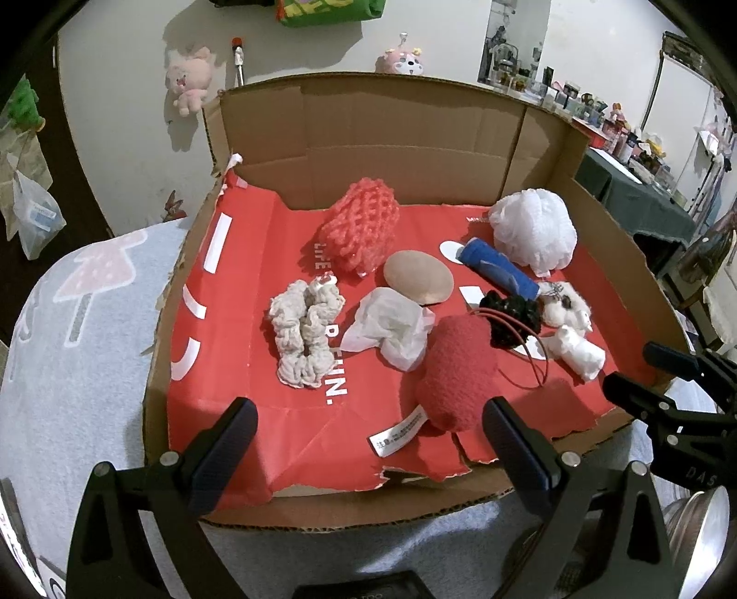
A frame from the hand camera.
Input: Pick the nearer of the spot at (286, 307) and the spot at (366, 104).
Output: spot at (286, 307)
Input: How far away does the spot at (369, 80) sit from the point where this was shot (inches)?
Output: 6.6
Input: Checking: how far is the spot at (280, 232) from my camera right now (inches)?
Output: 9.1
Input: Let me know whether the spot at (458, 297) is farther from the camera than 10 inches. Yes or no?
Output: No.
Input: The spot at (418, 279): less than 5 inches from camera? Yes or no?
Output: No.
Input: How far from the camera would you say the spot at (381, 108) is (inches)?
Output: 7.5
